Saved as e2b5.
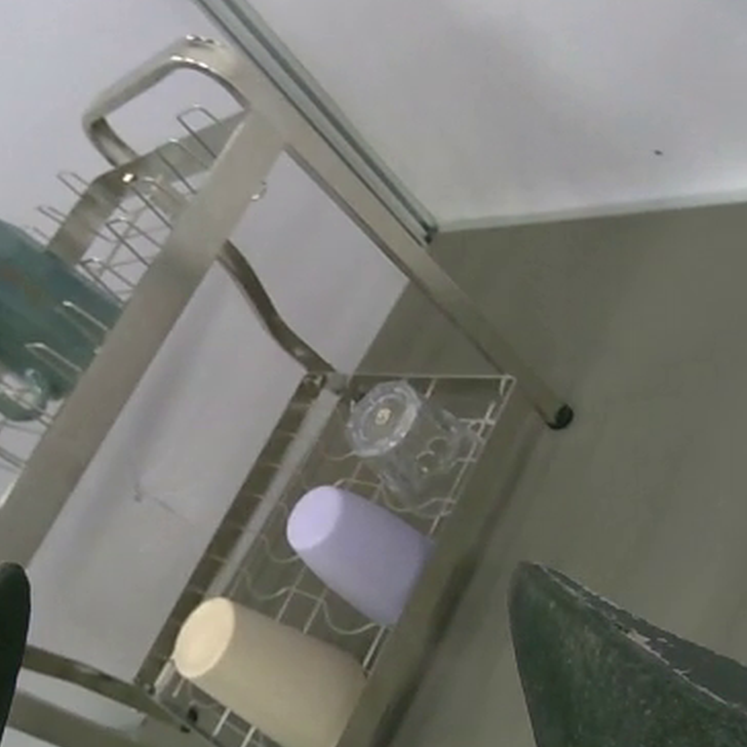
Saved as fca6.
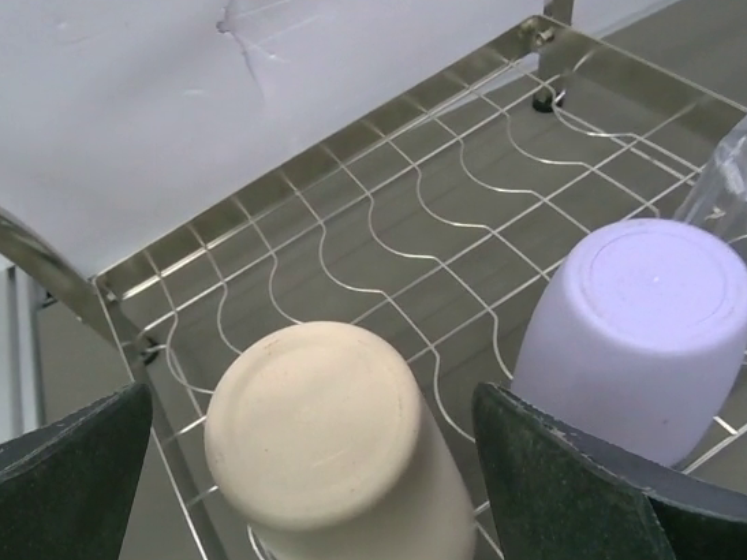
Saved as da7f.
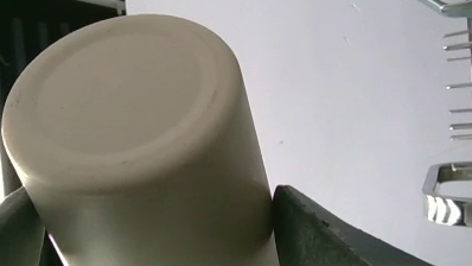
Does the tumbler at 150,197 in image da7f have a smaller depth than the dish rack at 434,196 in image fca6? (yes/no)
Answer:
yes
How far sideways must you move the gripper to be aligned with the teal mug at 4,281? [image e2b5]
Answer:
16.3cm to the left
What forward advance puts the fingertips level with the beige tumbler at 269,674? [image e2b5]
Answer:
approximately 16.5cm
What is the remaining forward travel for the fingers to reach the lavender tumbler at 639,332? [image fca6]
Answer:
approximately 1.8cm
